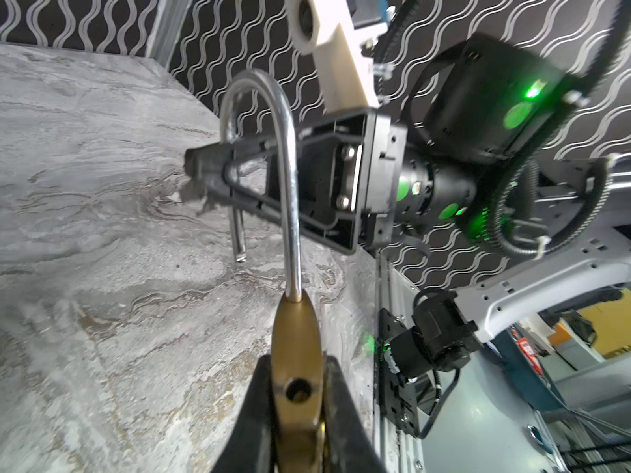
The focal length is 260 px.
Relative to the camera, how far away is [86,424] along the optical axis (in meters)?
0.195

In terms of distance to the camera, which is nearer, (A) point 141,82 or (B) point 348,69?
(B) point 348,69

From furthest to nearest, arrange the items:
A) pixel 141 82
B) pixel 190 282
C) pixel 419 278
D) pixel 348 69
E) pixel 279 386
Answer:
pixel 419 278, pixel 141 82, pixel 190 282, pixel 348 69, pixel 279 386

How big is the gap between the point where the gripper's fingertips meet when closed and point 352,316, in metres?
0.408

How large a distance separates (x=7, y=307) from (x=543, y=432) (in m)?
1.002

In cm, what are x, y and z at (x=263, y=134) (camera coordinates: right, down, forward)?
(-2.3, -4.1, 11.1)

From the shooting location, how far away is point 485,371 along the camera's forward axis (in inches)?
27.77

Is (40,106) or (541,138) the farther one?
(40,106)

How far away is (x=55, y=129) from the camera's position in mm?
313

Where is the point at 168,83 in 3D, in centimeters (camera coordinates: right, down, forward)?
(-33.1, -32.0, 55.9)

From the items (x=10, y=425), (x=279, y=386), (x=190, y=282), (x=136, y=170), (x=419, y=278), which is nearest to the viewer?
(x=279, y=386)

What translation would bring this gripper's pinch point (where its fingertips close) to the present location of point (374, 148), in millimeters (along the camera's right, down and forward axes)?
(33, -84, 26)

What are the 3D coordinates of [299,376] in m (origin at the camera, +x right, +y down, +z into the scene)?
(-0.005, 0.036, 0.075)

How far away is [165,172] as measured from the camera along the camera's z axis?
0.396m

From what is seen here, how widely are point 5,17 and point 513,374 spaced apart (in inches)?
48.70

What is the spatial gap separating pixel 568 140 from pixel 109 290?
76.3cm

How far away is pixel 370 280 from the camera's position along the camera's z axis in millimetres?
607

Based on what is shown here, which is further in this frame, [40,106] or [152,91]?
[152,91]

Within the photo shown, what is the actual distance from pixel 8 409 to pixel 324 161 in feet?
0.853

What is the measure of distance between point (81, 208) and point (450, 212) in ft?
1.217

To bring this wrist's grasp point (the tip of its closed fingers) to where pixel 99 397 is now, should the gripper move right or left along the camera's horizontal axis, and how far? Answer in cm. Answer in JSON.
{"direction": "left", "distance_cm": 16.6}

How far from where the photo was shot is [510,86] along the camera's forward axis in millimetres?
153

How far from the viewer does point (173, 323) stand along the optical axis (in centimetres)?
27.7

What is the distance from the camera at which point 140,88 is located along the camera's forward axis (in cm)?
48.3

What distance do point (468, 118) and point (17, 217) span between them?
38.9 centimetres

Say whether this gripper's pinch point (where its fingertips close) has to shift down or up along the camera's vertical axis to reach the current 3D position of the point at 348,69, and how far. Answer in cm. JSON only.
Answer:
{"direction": "up", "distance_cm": 13.7}

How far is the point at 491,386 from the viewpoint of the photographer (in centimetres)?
67.1
